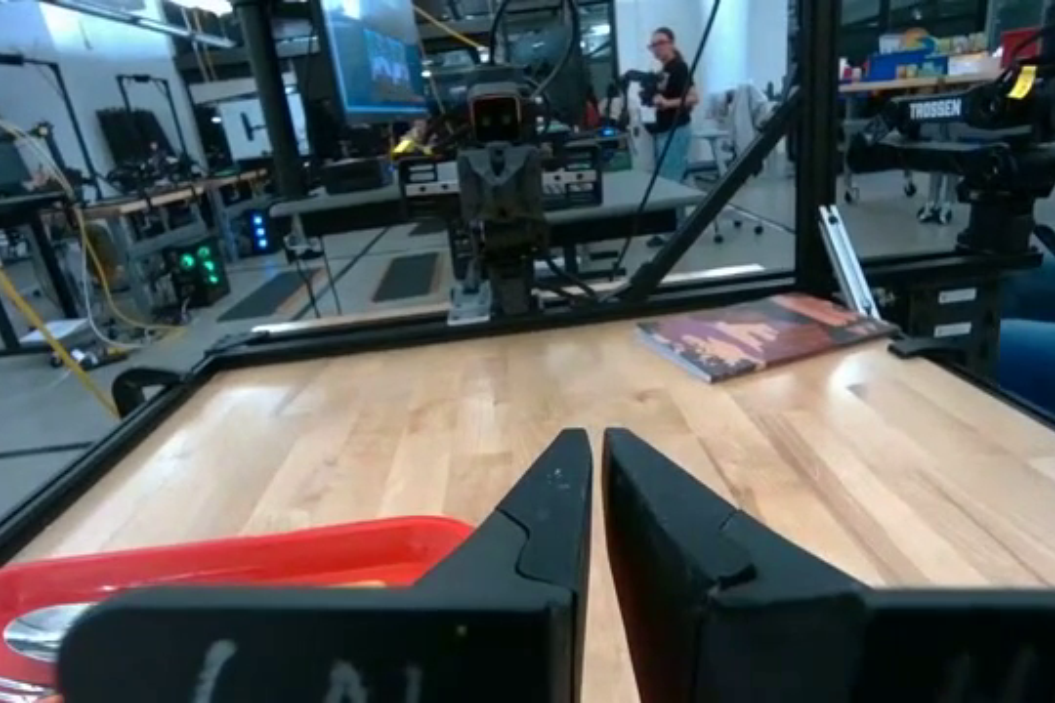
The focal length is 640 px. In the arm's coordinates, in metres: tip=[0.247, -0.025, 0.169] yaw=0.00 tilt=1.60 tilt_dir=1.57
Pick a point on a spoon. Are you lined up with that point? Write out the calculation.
Spoon: at (34, 633)
Going straight down, the gripper lands: below the picture
Error right in the picture ~ -0.298 m
Error up in the picture ~ 0.169 m
Picture right, in the arm's axes = (cos(yaw), sin(yaw)) = (cos(0.00), sin(0.00)) = (1.000, 0.000)
Picture up, in the arm's axes = (-sin(yaw), cos(yaw)) = (0.000, 1.000)
Move = error right * picture right + error up * picture up = -0.298 * (1.000, 0.000) + 0.169 * (0.000, 1.000) = (-0.298, 0.169) m
Target = tip + move = (0.247, -0.025) + (-0.298, 0.169) = (-0.051, 0.144) m
Length of the move = sqrt((-0.298)**2 + 0.169**2) = 0.343 m
Lined up (within 0.02 m)? 0.343 >= 0.02, so no
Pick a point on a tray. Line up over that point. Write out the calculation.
Tray: at (381, 553)
Going straight down, the gripper lands: below the picture
Error right in the picture ~ -0.127 m
Error up in the picture ~ 0.231 m
Picture right, in the arm's axes = (cos(yaw), sin(yaw)) = (cos(0.00), sin(0.00)) = (1.000, 0.000)
Picture up, in the arm's axes = (-sin(yaw), cos(yaw)) = (0.000, 1.000)
Move = error right * picture right + error up * picture up = -0.127 * (1.000, 0.000) + 0.231 * (0.000, 1.000) = (-0.127, 0.231) m
Target = tip + move = (0.247, -0.025) + (-0.127, 0.231) = (0.120, 0.206) m
Length of the move = sqrt((-0.127)**2 + 0.231**2) = 0.264 m
Lined up before the move (within 0.02 m)? 0.264 >= 0.02, so no
